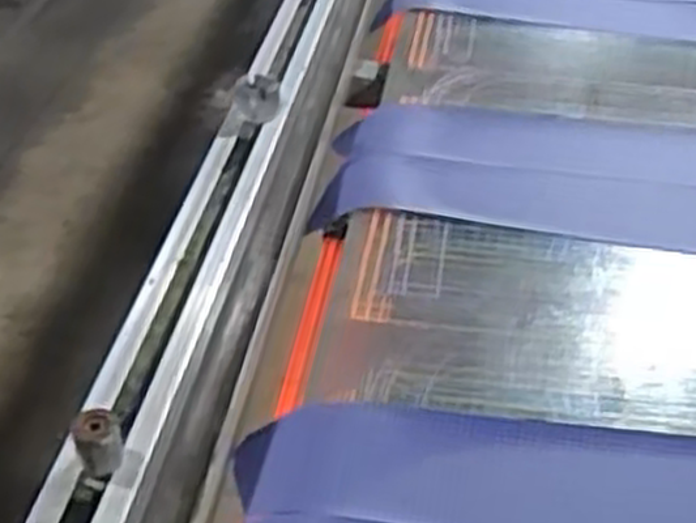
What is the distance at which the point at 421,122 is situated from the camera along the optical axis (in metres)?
0.968

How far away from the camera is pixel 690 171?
90.3 cm

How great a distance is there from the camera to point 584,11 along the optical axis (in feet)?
3.857

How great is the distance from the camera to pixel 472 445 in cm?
63.8

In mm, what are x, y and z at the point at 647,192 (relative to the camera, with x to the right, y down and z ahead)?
(257, -59, 879)

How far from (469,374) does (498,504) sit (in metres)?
0.114

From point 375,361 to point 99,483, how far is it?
20.6cm

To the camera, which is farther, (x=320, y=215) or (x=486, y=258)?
(x=320, y=215)

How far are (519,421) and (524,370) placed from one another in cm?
5.0

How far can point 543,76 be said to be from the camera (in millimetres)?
1042

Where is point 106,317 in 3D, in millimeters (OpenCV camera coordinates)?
(-431, 100, 1887)

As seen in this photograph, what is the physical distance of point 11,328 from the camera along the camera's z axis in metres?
1.934

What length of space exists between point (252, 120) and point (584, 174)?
11.55 inches

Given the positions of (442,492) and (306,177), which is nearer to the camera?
(442,492)

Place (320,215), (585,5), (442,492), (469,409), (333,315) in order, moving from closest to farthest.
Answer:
(442,492)
(469,409)
(333,315)
(320,215)
(585,5)

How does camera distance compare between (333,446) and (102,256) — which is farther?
(102,256)

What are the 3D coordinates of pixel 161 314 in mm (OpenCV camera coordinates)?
(-129, 37, 728)

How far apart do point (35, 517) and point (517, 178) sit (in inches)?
19.66

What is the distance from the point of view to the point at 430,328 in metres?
0.736

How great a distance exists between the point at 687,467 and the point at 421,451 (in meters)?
0.165

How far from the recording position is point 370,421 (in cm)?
64.2

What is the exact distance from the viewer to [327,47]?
1069 mm

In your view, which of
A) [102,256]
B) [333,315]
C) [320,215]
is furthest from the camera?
[102,256]
